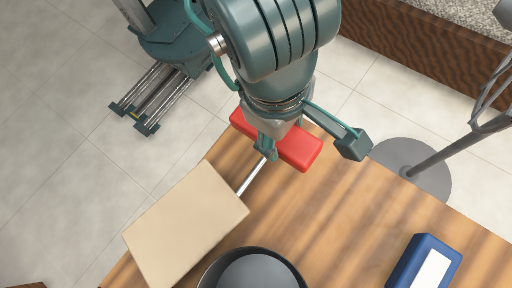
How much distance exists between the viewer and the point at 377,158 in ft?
4.000

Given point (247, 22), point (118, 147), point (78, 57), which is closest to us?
point (247, 22)

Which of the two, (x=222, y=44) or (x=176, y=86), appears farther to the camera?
(x=176, y=86)

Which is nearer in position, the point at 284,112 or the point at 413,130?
the point at 284,112

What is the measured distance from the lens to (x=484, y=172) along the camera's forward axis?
1167mm

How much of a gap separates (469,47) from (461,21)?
0.104m

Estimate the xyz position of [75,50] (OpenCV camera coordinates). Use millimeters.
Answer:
(-1106, -573, 1684)

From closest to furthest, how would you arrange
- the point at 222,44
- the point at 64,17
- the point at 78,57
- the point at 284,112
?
the point at 222,44, the point at 284,112, the point at 78,57, the point at 64,17

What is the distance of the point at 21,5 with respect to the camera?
1.882 metres

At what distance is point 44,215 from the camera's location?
4.429ft

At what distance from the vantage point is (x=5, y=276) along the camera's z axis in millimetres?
1273

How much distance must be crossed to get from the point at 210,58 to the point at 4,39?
1465 mm

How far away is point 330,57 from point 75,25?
1603 millimetres

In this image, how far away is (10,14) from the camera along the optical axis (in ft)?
6.122

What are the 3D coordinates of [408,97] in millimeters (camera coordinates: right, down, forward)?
(732, -223, 1319)

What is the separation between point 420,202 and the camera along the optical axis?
492 mm

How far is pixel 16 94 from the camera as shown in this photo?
1.627 meters

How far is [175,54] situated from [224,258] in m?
1.077

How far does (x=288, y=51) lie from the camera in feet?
0.561

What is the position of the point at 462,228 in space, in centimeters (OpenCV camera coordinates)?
(35.3, 14.5, 47.0)

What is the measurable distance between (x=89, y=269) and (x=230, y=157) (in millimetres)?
1106

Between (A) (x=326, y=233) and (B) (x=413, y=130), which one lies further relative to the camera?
(B) (x=413, y=130)

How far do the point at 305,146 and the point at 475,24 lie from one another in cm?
106.9
